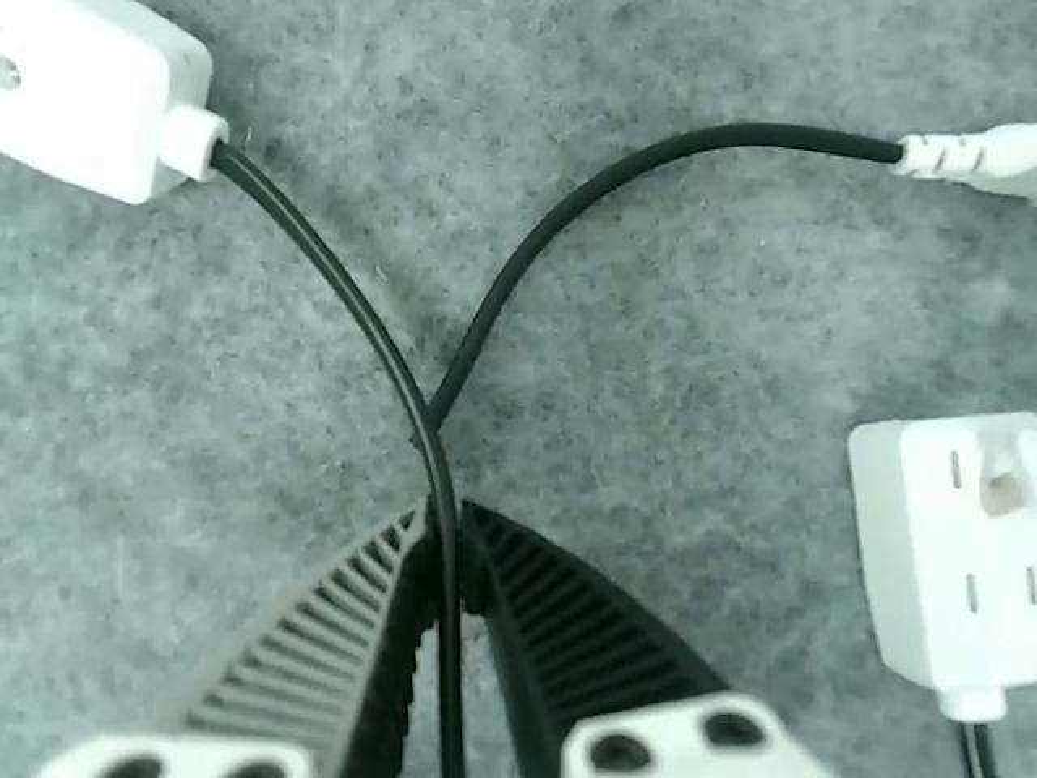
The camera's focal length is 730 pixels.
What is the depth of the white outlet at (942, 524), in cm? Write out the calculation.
Actual size ≈ 5.7 cm
Edges: (942, 418), (942, 712)
Size in pixels = 712 - 418 = 294 px
Depth = focal length * actual size / size in pixels = 730 * 5.7 / 294 = 14.2 cm
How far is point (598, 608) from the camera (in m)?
0.091
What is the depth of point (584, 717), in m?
0.074
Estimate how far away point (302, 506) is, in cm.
13.8
